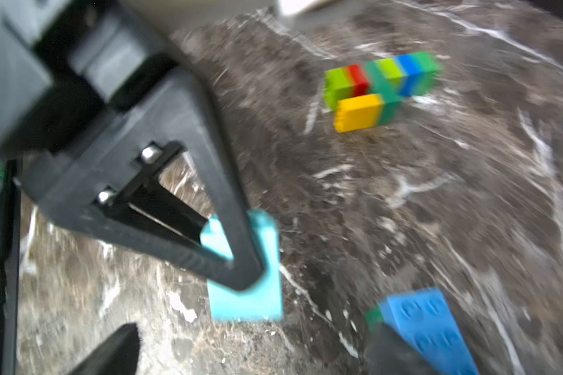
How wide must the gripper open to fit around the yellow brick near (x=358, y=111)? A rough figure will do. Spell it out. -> Three centimetres.
